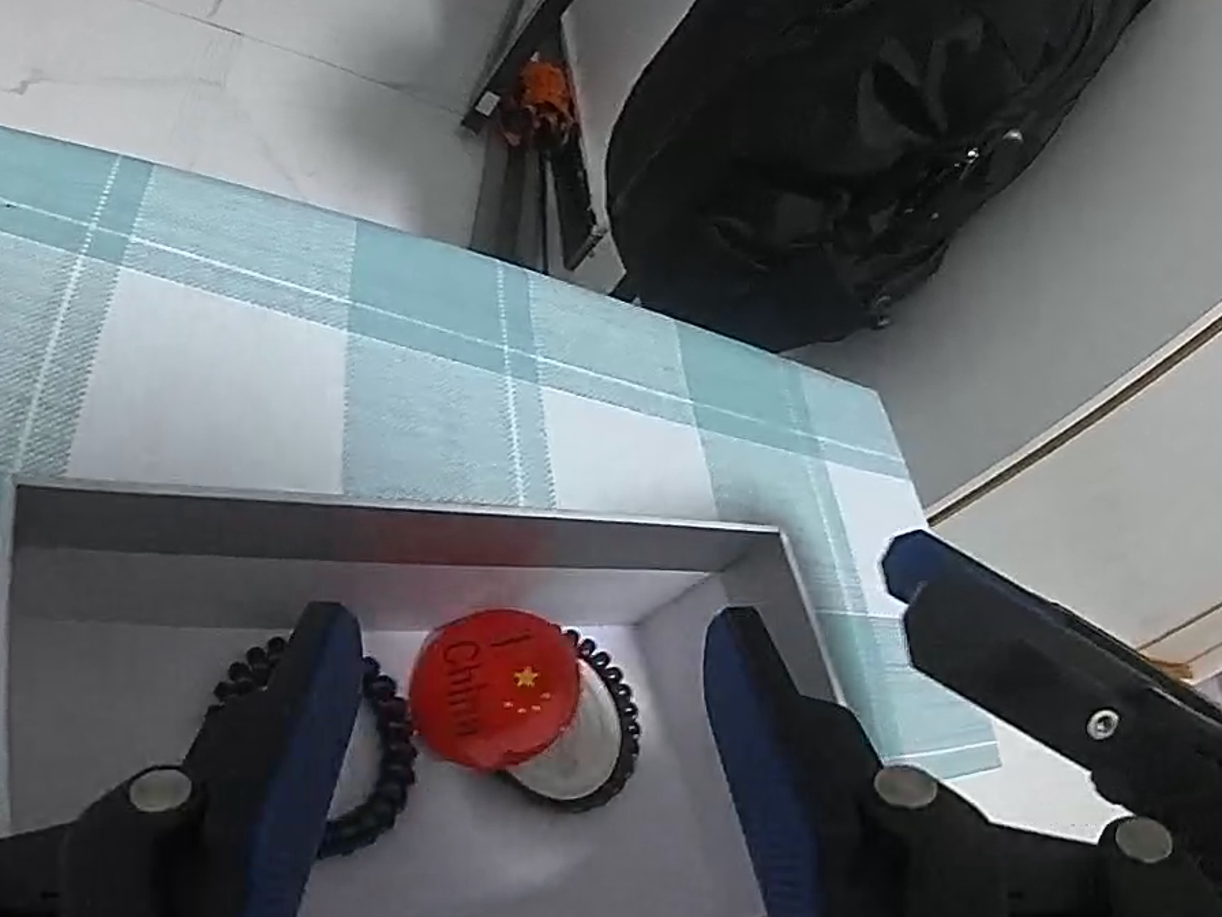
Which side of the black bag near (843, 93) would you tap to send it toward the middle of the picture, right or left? Right
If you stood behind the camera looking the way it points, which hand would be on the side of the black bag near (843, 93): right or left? Right
